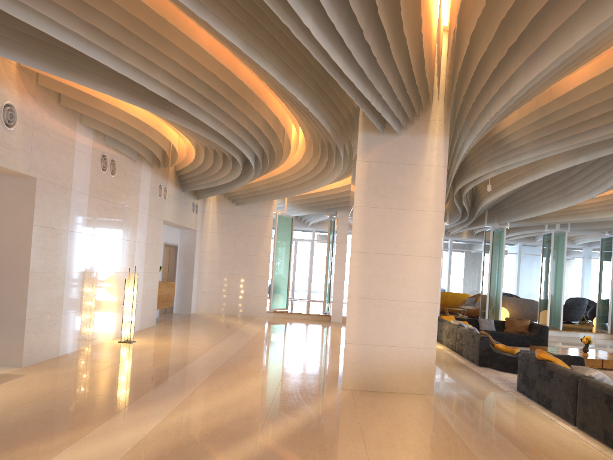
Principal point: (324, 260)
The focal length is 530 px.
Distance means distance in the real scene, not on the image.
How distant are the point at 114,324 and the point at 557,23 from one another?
9.15 m

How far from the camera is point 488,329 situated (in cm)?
1377

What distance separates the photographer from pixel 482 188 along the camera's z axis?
12.7 metres

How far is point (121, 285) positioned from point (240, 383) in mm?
4644

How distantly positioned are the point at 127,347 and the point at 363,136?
5.66m

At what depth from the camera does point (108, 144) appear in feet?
31.2

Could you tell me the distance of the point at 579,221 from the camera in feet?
50.7

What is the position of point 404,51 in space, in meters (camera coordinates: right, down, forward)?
(0.88, -2.30, 5.85)

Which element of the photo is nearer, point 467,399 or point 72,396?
point 72,396

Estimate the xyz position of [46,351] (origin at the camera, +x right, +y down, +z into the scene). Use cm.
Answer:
(-412, 134, 785)

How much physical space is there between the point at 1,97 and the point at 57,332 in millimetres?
3544

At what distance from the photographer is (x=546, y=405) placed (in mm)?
6739

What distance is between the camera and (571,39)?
14.0 ft

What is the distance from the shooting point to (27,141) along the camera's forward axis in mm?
6994

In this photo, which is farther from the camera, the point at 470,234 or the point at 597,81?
the point at 470,234

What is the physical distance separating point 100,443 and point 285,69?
3.95 meters

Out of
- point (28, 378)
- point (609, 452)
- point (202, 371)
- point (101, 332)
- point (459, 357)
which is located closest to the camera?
point (609, 452)

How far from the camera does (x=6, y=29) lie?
5.19 metres

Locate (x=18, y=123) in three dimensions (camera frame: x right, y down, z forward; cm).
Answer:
(-391, -175, 677)

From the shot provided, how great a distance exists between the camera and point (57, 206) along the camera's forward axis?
790 cm

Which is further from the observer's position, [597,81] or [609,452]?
[597,81]

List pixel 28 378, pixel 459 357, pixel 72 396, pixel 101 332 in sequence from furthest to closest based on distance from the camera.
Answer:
pixel 459 357, pixel 101 332, pixel 28 378, pixel 72 396

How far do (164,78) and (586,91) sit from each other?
488 centimetres
